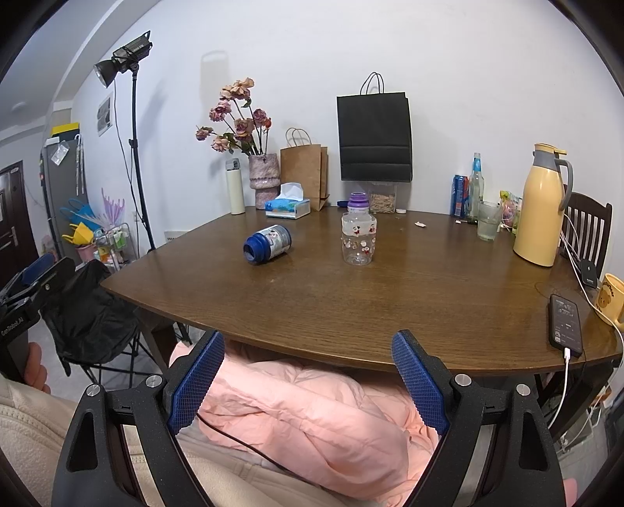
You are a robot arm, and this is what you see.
| the blue jar real-world length (centimetres) | 10.9 |
| distant one of the tissue box, the pink jacket | tissue box |
| the blue jar distance from viewpoint (centimetres) | 48.0 |
| the blue jar_width (centimetres) | 6.2 |
